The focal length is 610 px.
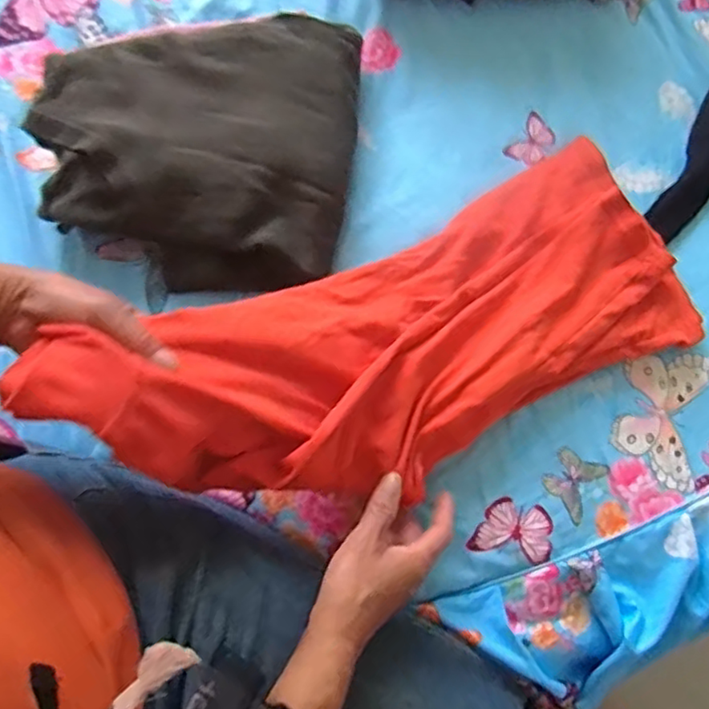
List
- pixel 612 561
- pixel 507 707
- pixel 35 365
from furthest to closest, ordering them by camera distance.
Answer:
pixel 612 561 > pixel 507 707 > pixel 35 365

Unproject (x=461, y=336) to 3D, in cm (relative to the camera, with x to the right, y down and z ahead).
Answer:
(9.3, -1.6, 52.7)

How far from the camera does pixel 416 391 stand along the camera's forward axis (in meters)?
0.50

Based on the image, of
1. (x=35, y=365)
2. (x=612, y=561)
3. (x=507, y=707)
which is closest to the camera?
(x=35, y=365)

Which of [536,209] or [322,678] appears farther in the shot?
[536,209]

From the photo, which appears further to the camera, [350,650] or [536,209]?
[536,209]

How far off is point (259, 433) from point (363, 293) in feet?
0.55

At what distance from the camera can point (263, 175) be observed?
54.2 centimetres

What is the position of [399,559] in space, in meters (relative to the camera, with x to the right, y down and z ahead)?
(0.033, 0.148, 0.439)

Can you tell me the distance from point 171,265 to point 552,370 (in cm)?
34.5

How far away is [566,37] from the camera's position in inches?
25.93

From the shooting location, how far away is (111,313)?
405 mm

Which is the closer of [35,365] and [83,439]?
[35,365]

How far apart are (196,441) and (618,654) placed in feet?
1.33

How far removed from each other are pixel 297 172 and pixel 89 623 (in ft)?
1.28

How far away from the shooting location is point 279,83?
0.56 m

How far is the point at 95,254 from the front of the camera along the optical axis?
1.925 feet

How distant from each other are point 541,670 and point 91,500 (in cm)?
39.0

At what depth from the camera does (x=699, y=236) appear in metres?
0.59

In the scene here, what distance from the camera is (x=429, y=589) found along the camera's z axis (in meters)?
0.53

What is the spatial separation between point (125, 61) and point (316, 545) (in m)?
0.47

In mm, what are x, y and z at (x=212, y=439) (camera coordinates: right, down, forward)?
(-98, 58, 419)

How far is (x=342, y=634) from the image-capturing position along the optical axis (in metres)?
0.40
